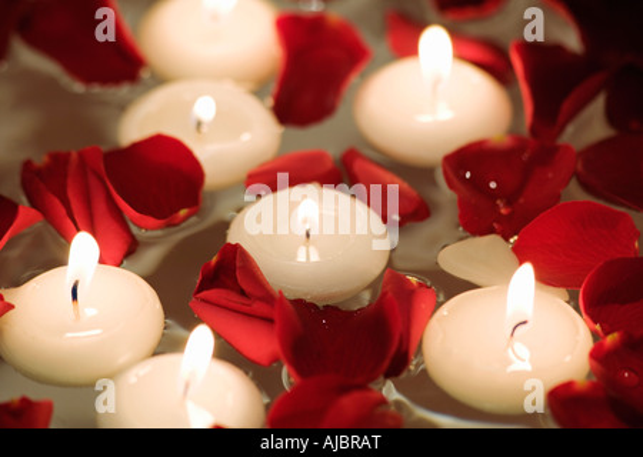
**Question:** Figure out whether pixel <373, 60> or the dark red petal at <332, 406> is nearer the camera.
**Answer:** the dark red petal at <332, 406>

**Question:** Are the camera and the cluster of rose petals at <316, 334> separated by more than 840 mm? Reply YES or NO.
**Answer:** NO

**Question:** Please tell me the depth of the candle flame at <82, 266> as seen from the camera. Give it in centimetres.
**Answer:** 38.9 cm

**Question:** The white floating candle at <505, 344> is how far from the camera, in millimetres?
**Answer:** 385 mm

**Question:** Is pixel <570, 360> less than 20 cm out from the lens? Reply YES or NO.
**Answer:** NO

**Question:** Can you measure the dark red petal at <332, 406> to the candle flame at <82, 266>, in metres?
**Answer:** 0.079 m

